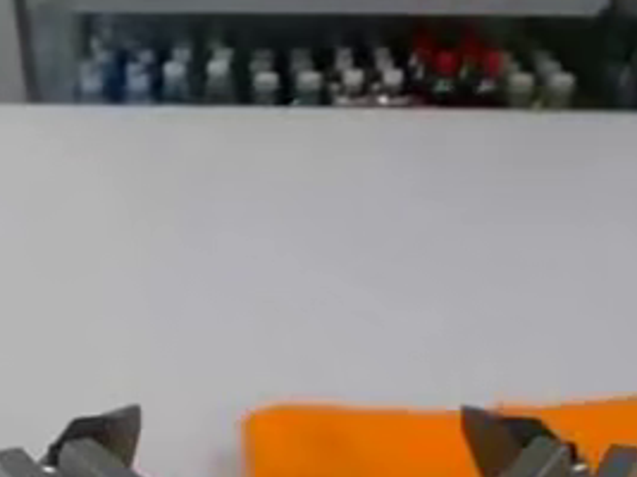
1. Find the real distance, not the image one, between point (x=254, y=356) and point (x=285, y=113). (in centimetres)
27.9
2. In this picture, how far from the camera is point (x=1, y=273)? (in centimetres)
38.9
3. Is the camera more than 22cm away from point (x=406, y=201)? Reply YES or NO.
YES
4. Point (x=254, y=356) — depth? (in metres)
0.342
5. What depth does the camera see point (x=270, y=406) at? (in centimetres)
29.5
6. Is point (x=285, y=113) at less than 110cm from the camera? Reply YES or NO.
YES
